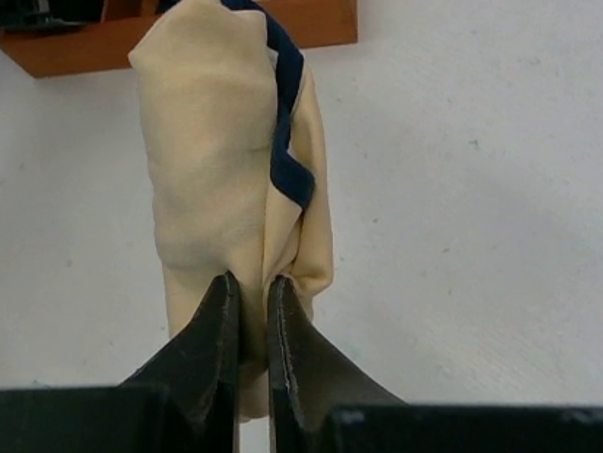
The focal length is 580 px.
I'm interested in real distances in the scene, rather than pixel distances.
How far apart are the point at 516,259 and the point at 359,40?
17.6 centimetres

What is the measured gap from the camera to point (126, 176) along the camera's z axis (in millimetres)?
394

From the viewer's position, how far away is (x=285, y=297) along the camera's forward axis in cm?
12.0

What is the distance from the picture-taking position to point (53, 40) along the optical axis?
1.264 ft

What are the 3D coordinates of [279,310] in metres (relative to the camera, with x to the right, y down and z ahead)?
(-0.004, 0.016, 0.113)

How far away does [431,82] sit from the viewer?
371mm

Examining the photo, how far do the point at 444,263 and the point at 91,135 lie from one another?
0.859 feet

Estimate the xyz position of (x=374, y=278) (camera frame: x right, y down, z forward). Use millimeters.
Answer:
(42, 30, 342)

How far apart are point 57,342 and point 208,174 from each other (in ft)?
0.924

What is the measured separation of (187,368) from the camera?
8.6 cm

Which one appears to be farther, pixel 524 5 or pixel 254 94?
pixel 524 5

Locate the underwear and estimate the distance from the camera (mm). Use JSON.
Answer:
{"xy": [219, 167], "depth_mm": 136}

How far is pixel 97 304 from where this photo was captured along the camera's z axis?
1.211 ft

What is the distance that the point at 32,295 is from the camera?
380 mm

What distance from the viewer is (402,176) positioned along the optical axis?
357 mm

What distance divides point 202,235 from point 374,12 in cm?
30.6

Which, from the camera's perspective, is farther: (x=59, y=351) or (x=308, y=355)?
(x=59, y=351)
